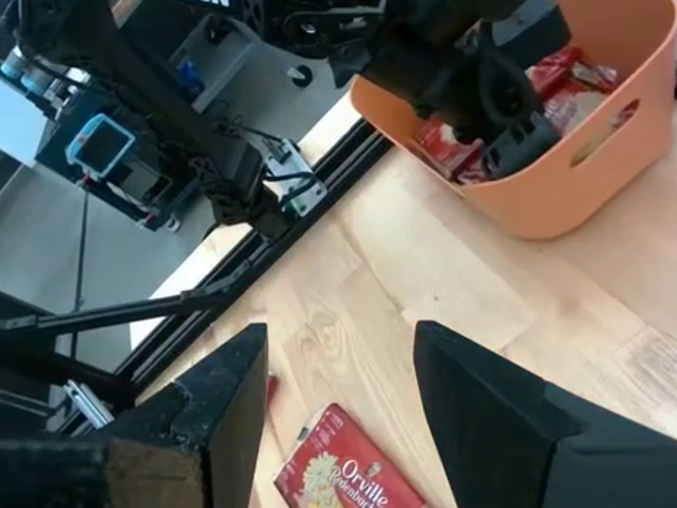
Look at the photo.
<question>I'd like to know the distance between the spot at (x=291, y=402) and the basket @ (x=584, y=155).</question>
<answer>approximately 14.3 in</answer>
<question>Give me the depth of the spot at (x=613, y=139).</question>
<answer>approximately 14.1 in</answer>
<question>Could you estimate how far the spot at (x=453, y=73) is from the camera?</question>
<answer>approximately 14.1 in</answer>
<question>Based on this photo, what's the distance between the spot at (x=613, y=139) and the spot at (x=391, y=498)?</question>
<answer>approximately 12.6 in</answer>
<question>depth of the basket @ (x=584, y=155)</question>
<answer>approximately 14.0 in</answer>
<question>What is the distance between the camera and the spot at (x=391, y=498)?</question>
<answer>approximately 15.1 in</answer>
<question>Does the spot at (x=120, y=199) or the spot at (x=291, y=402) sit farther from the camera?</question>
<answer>the spot at (x=120, y=199)</answer>
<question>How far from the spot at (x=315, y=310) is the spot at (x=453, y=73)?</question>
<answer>approximately 12.1 in</answer>
